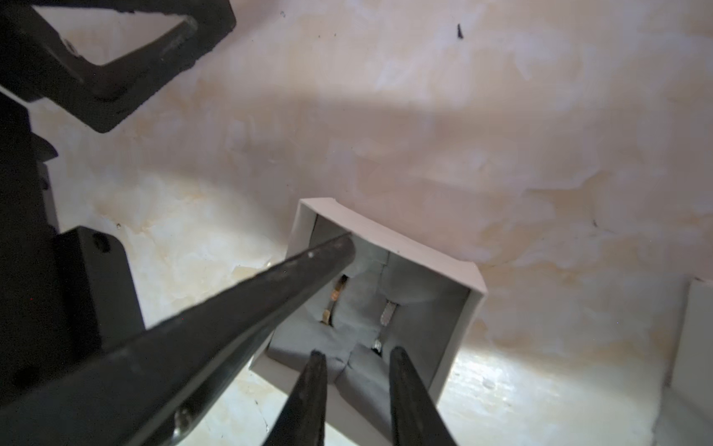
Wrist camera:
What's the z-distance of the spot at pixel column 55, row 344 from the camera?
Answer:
approx. 8.0 cm
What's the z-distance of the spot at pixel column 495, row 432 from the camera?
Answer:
approx. 12.6 cm
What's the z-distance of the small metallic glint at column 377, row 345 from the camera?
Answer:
approx. 12.0 cm
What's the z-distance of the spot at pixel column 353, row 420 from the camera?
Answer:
approx. 11.8 cm
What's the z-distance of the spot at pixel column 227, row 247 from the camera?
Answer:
approx. 16.4 cm
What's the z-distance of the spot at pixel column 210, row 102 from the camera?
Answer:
approx. 15.9 cm
